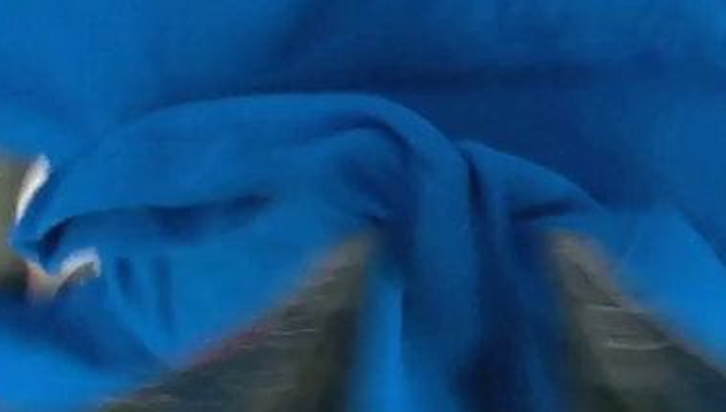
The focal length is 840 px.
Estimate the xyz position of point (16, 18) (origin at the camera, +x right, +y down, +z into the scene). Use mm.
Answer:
(-84, -47, 214)

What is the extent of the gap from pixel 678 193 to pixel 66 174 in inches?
6.05

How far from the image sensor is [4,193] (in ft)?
0.761

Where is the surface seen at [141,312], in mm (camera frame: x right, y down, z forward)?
(-54, 26, 221)

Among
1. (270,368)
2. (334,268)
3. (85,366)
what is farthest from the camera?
(85,366)

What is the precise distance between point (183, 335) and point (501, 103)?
0.098 metres

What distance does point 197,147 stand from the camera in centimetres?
20.9

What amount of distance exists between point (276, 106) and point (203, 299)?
0.050 meters

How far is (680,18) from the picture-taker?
18.6 centimetres

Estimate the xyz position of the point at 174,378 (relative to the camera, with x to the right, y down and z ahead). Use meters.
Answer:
(-0.018, 0.017, 0.089)

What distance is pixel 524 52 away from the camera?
0.199m

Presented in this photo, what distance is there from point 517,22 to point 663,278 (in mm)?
70

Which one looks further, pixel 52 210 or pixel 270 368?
pixel 52 210

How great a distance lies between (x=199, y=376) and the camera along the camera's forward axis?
0.088 m

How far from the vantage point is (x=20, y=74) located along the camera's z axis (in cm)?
21.9

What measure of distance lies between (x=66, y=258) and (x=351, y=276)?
0.132 metres

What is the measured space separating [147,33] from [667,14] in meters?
0.127

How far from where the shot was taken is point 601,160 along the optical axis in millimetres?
204

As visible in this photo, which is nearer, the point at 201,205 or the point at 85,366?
the point at 201,205

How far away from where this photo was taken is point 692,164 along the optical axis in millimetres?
198

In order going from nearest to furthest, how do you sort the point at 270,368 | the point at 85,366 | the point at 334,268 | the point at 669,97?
the point at 270,368
the point at 334,268
the point at 669,97
the point at 85,366

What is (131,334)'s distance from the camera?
0.747 ft

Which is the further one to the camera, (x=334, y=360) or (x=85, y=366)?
(x=85, y=366)
